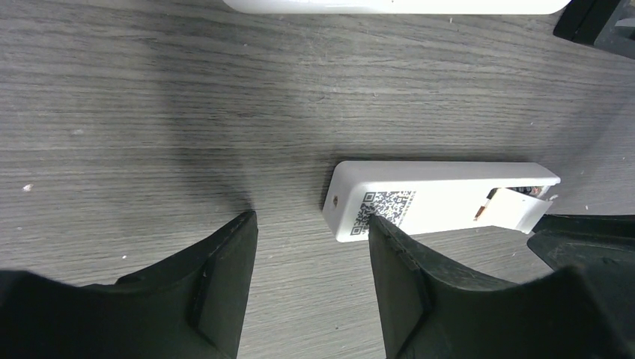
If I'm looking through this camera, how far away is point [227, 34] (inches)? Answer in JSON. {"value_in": 4.1}
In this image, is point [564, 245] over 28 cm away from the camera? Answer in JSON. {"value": false}
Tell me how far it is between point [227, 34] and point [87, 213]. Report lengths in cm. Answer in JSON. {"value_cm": 8.6}
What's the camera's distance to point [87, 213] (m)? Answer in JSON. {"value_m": 0.122}
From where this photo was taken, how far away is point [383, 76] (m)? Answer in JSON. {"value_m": 0.135}
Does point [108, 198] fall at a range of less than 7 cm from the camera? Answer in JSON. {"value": false}
